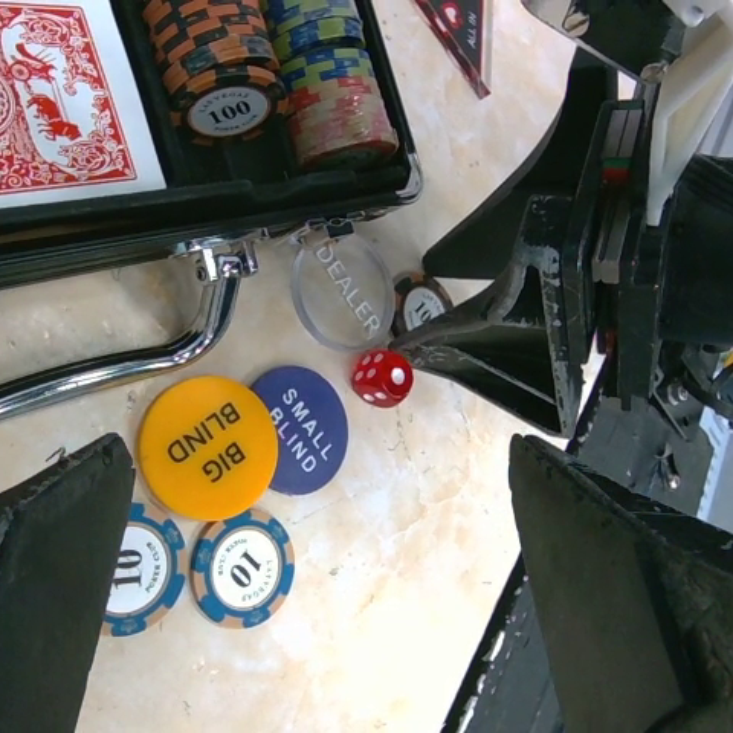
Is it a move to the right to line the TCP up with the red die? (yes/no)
yes
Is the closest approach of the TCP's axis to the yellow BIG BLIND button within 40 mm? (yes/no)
no
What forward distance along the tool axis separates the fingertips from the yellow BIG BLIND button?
~43 mm
